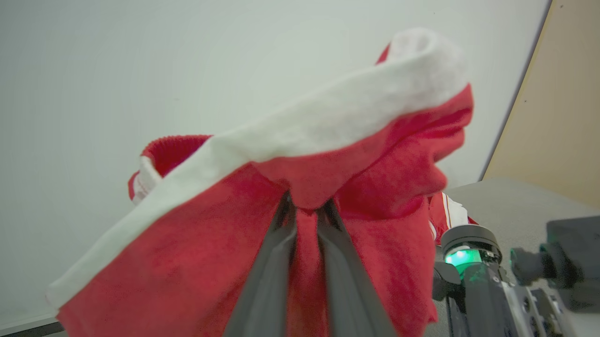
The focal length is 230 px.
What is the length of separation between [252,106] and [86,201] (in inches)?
17.97

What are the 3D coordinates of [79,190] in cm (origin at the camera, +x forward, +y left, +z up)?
(49.9, 50.1, -2.8)

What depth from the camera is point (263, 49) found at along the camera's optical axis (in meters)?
0.58

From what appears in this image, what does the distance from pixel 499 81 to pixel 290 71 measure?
1.17 m

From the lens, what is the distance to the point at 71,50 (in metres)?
0.41

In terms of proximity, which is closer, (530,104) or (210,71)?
(210,71)

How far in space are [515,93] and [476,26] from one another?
0.58 meters

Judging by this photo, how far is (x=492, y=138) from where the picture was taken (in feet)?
4.08

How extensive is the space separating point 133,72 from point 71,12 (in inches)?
5.36

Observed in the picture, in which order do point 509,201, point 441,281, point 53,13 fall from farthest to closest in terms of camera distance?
point 509,201 > point 53,13 > point 441,281

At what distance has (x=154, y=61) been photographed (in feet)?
1.58

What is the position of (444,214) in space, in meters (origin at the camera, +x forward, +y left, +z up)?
(0.527, -0.336, -0.083)

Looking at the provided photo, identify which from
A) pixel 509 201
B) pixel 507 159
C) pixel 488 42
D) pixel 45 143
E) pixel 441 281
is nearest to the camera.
pixel 441 281

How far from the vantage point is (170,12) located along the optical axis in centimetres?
46.3

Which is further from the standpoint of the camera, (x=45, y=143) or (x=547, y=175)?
(x=547, y=175)

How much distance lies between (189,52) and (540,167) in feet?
4.79

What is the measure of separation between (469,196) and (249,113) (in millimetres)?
813

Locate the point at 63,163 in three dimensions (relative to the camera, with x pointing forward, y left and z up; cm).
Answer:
(46.7, 50.6, 3.2)

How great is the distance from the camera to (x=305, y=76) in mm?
659

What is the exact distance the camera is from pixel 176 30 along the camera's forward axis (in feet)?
1.57

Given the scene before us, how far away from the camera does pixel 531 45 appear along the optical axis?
3.529ft

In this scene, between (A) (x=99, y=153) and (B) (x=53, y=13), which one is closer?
(B) (x=53, y=13)

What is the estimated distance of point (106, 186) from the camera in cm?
52.1
